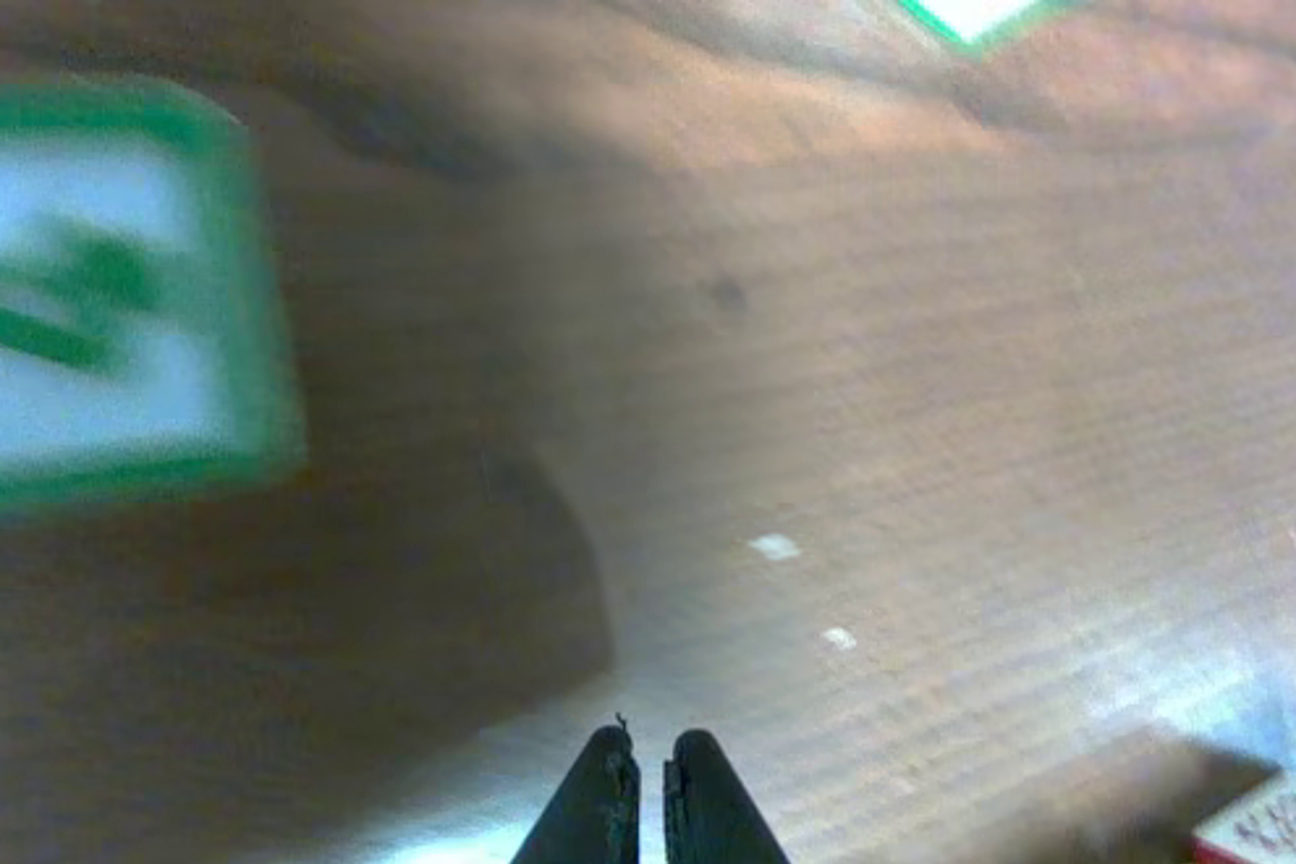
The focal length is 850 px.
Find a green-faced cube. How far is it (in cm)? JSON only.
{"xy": [51, 367], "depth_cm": 6.1}
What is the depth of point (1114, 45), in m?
0.143
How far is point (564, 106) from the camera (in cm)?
10.7
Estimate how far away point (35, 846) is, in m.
0.088
